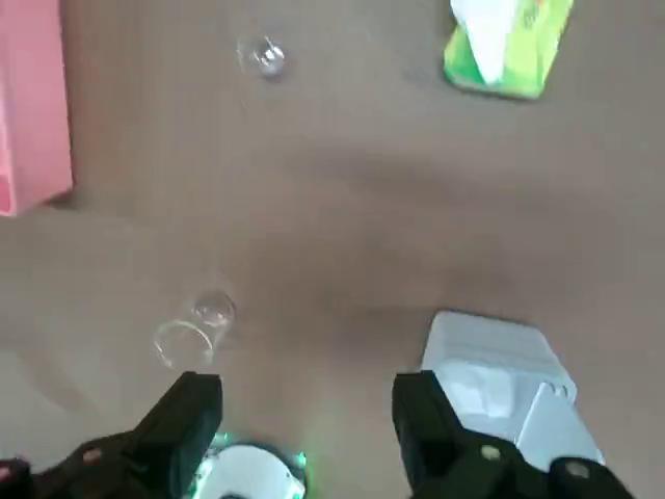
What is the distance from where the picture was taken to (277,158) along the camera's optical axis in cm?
50.0

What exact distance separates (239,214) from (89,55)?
0.865ft

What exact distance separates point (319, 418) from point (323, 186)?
1.227 feet

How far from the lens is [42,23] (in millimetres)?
453

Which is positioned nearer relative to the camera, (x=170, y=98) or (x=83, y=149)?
(x=170, y=98)

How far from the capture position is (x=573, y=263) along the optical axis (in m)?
0.489

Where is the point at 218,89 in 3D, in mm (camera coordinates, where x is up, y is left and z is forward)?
(197, 141, 481)

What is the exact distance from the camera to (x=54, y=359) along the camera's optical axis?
0.687m

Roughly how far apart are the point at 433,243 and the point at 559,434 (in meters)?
0.243

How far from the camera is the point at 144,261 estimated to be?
586 millimetres

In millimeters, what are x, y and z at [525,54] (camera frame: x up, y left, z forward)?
(180, -171, 360)

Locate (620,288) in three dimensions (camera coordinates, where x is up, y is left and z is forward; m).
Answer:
(-0.043, -0.351, 0.490)

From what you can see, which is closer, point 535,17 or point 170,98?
point 535,17

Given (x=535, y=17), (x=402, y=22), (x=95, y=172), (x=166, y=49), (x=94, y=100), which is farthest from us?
(x=95, y=172)

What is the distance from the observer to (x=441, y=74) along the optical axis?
0.437 metres

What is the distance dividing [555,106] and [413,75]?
0.157 m

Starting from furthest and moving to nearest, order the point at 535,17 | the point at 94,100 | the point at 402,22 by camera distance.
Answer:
the point at 94,100 > the point at 402,22 > the point at 535,17

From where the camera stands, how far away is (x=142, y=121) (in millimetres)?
510

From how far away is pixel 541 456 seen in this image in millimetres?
425

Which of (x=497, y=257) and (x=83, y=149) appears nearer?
(x=497, y=257)

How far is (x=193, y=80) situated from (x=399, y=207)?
0.960ft

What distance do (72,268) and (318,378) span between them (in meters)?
0.414

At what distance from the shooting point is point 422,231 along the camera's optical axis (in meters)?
0.504
